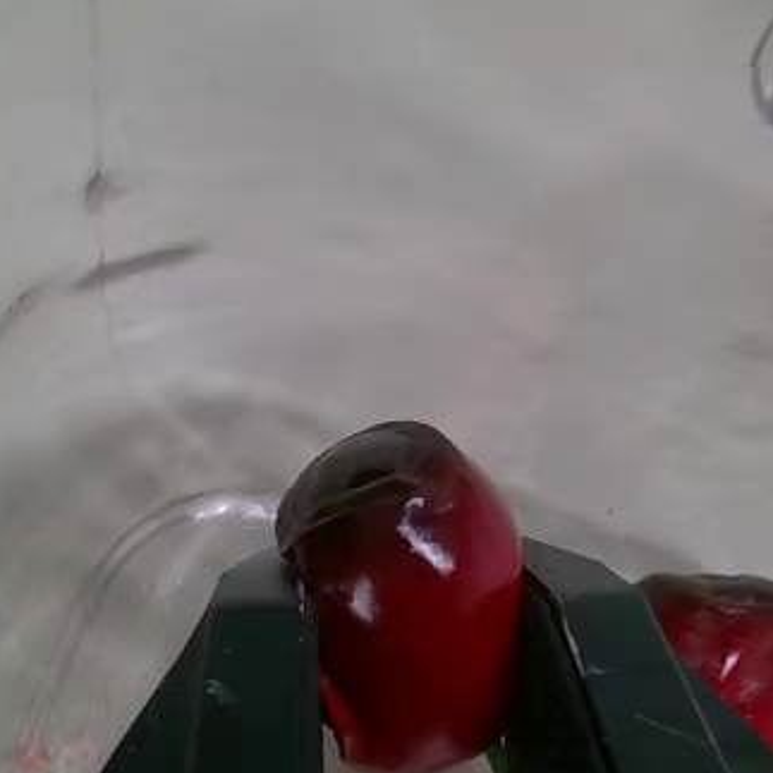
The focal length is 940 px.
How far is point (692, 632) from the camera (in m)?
0.095
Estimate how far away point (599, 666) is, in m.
0.069
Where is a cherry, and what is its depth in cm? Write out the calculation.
Location: (400, 542)
Opposite edges: (366, 428), (461, 759)
Apparent size = sqrt((461 - 366)^2 + (759 - 428)^2) = 344 px
Real size ≈ 3.2 cm
Depth = focal length * real size / apparent size = 940 * 3.2 / 344 = 8.7 cm
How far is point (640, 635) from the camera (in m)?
0.073
